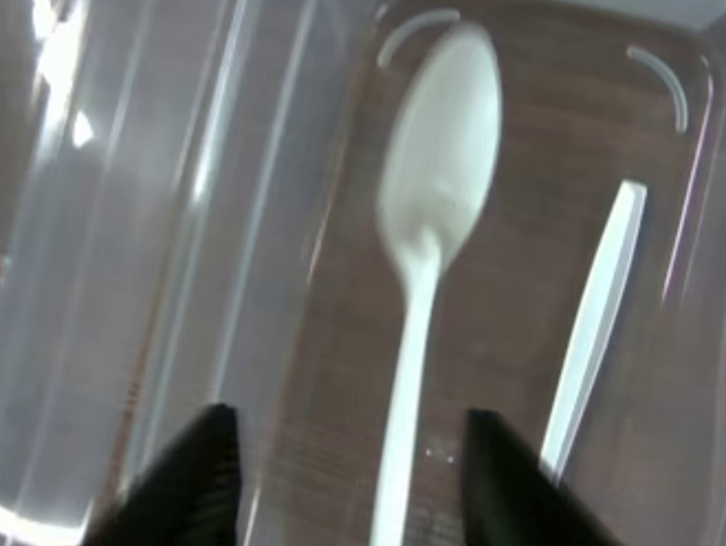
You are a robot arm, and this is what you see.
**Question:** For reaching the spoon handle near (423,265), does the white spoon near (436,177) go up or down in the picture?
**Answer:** Down.

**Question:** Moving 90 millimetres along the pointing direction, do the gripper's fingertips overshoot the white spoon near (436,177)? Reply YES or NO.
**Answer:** NO.

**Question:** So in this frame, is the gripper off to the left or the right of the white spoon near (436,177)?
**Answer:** Left.

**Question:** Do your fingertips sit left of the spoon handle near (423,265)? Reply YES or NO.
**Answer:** YES.

